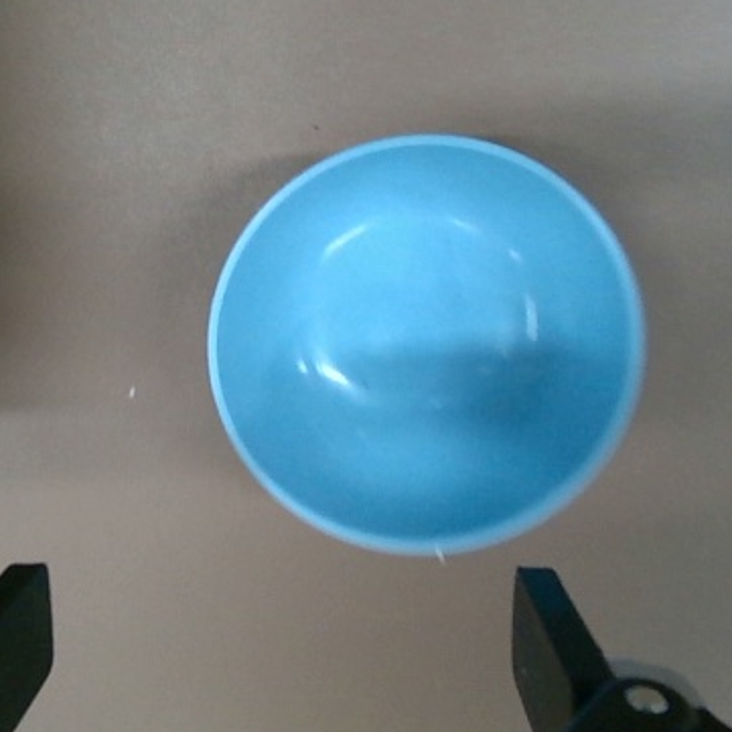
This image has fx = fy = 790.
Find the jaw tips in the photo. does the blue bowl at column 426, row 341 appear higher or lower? Higher
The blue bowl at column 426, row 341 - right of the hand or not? Yes
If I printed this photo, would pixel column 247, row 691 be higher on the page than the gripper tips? No
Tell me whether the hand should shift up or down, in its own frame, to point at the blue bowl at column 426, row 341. Up
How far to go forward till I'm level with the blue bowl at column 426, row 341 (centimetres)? ~12.1 centimetres
